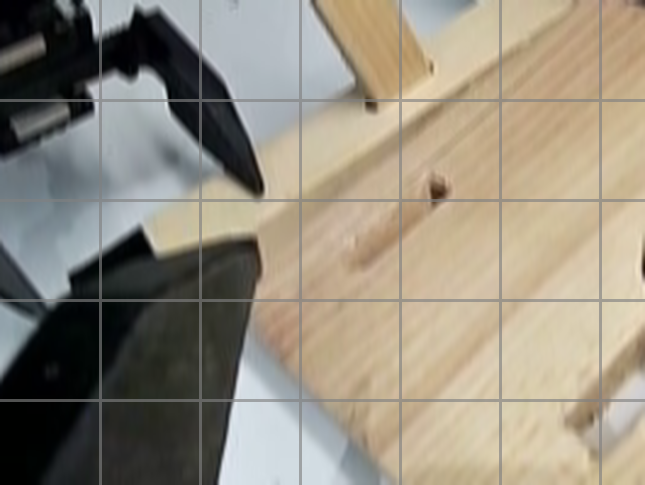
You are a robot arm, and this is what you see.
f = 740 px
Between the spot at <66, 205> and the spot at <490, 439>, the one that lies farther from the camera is the spot at <66, 205>.
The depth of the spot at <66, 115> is 28.9 centimeters.
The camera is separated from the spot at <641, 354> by 15.3 centimeters.
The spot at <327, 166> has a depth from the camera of 26.1 centimeters.
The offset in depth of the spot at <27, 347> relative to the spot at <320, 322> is -12.6 centimeters.
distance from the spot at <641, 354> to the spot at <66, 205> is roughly 26.4 centimeters
